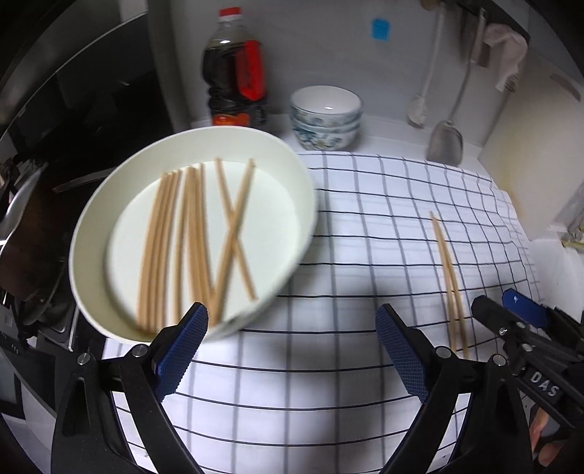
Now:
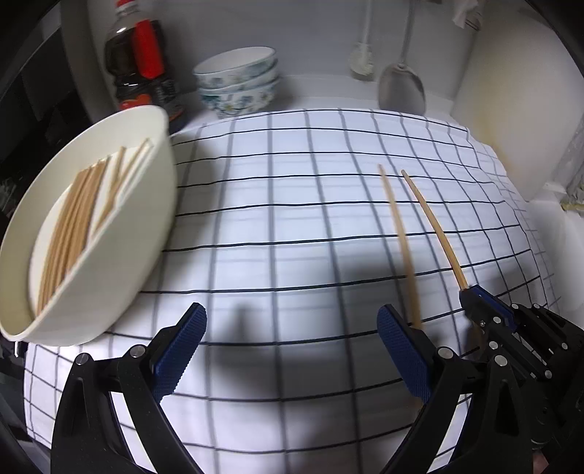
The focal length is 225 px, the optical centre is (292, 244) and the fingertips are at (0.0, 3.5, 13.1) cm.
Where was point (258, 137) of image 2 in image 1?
[347, 176]
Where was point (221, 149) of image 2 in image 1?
[319, 182]
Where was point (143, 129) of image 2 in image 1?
[246, 148]
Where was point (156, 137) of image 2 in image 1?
[261, 159]
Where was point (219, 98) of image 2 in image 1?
[315, 135]
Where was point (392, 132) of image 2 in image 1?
[439, 182]
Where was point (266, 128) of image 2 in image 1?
[352, 169]
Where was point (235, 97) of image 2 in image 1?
[329, 137]
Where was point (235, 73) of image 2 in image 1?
[333, 118]
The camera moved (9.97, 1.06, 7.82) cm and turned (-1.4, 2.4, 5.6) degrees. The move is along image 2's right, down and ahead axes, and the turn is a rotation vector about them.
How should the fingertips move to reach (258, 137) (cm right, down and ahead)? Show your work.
In image 1: (347, 176)
Lens distortion: too large to triangulate
Estimated depth ≈ 24.5 cm
Right of the camera ≈ -4.1 cm
Down from the camera ≈ -12.8 cm
Offset = (right, down, depth) − fingertips = (-4.1, -12.8, 24.5) − (0.0, 3.5, 13.1) = (-4.1, -16.3, 11.4) cm
Between the fingers? no
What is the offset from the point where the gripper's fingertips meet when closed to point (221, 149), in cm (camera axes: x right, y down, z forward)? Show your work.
In image 1: (319, 182)
Lens distortion: too large to triangulate
Estimated depth ≈ 23.9 cm
Right of the camera ≈ -8.4 cm
Down from the camera ≈ -11.1 cm
Offset = (right, down, depth) − fingertips = (-8.4, -11.1, 23.9) − (0.0, 3.5, 13.1) = (-8.4, -14.6, 10.8) cm
Between the fingers? no
